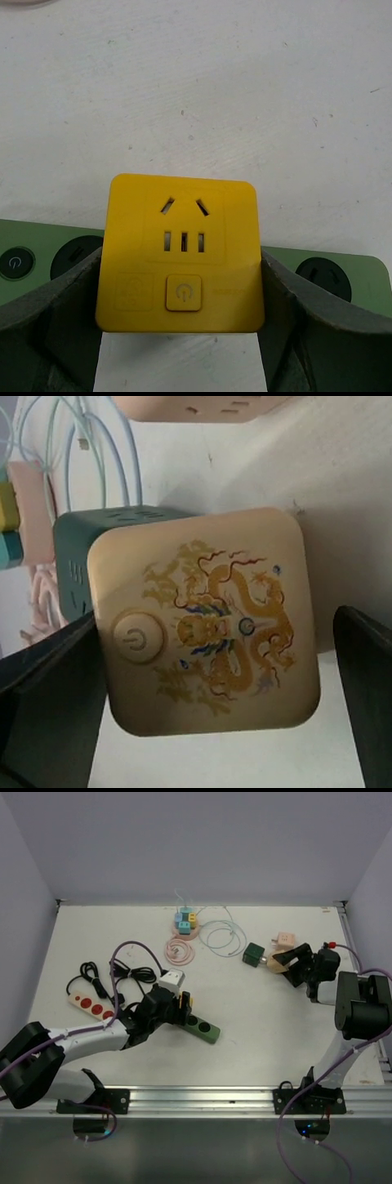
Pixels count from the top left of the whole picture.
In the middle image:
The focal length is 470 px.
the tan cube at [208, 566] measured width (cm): 5.5
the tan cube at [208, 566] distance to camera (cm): 11.6
